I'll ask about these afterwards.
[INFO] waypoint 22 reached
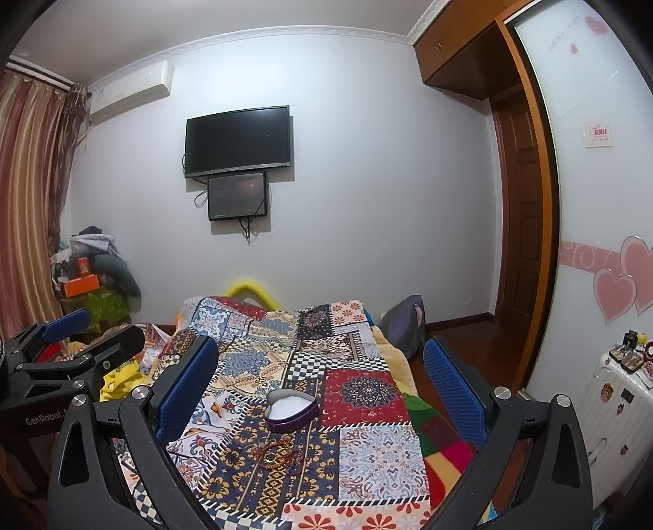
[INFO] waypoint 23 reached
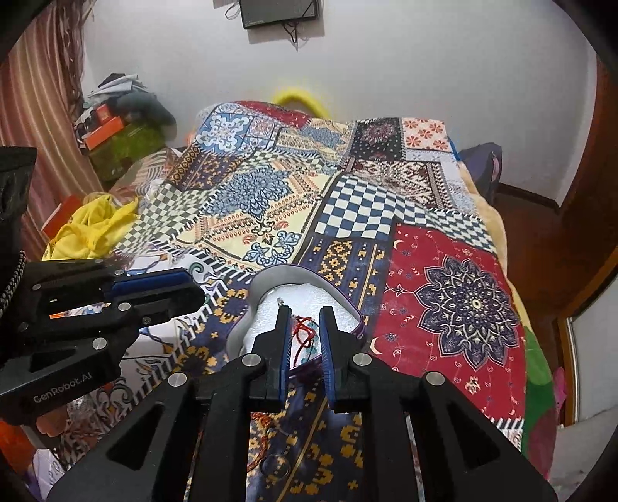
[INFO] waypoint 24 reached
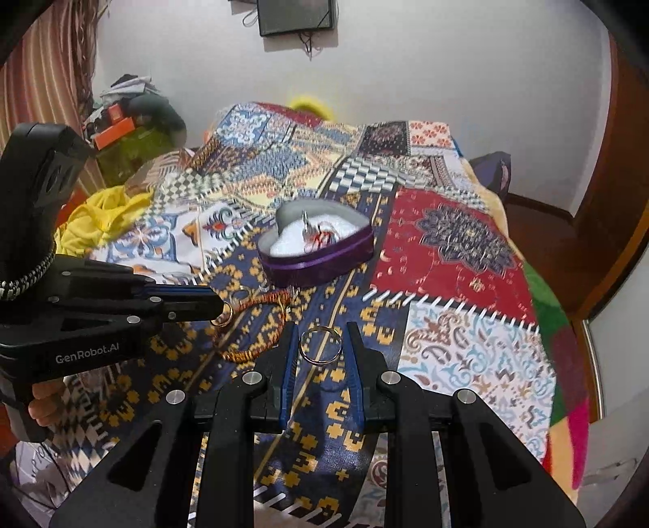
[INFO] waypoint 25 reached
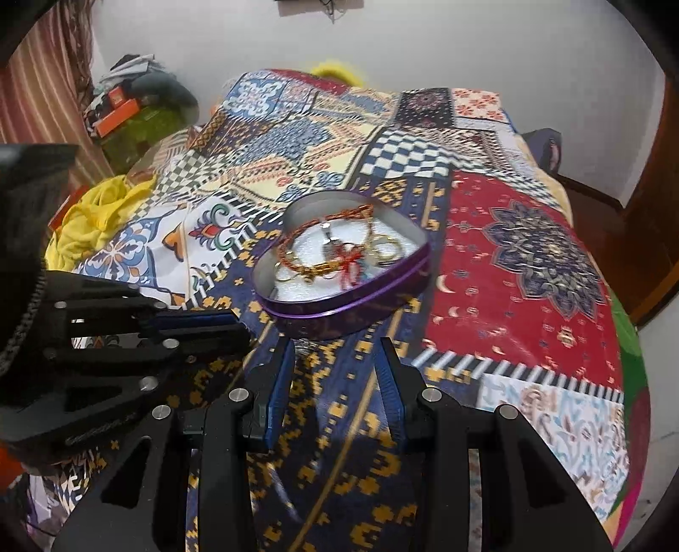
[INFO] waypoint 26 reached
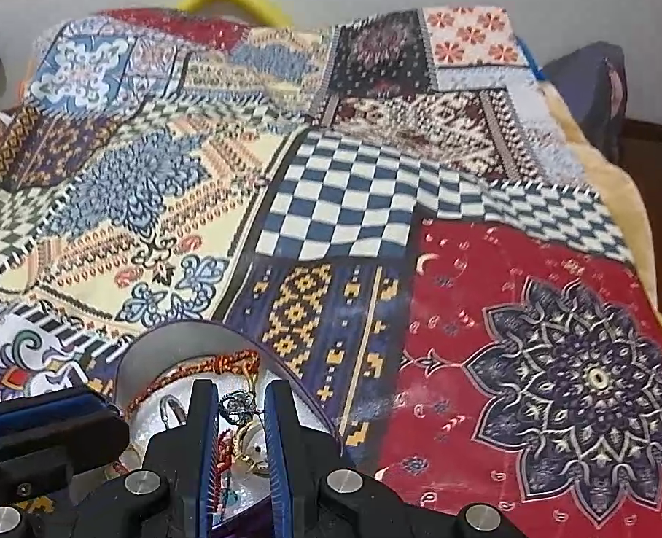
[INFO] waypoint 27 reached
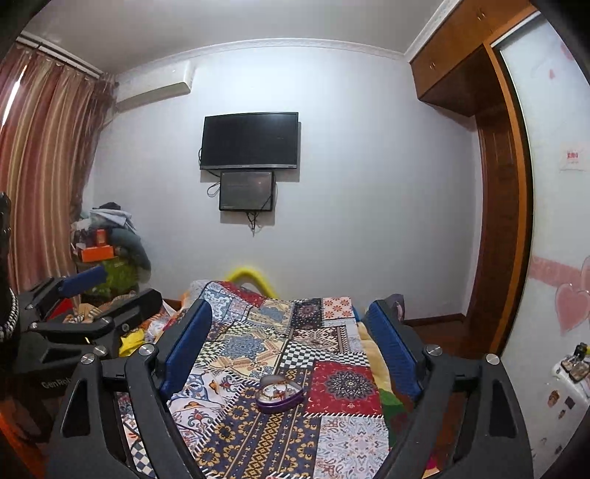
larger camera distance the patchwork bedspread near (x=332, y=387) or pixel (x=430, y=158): pixel (x=430, y=158)
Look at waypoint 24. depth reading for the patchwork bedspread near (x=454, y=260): 0.202 m
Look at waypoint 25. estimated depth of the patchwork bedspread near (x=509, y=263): 0.146 m
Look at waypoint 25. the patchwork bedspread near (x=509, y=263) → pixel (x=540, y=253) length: 0.033 m
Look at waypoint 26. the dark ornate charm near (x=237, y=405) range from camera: 0.162 m
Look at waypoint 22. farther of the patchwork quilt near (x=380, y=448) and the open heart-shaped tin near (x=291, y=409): the open heart-shaped tin
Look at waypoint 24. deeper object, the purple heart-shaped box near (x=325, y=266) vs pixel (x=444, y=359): the purple heart-shaped box near (x=325, y=266)
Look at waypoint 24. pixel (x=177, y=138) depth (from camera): 1.471 m
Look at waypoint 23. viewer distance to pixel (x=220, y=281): 0.244 m
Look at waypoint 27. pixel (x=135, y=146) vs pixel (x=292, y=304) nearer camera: pixel (x=292, y=304)
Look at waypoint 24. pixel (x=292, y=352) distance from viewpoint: 0.094 m
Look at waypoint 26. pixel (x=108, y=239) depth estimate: 0.249 m
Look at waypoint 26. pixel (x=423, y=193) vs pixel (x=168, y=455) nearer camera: pixel (x=168, y=455)
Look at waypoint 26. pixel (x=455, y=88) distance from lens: 0.505 m
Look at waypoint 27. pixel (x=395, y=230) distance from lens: 1.640 m
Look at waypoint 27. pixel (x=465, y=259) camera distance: 1.652 m
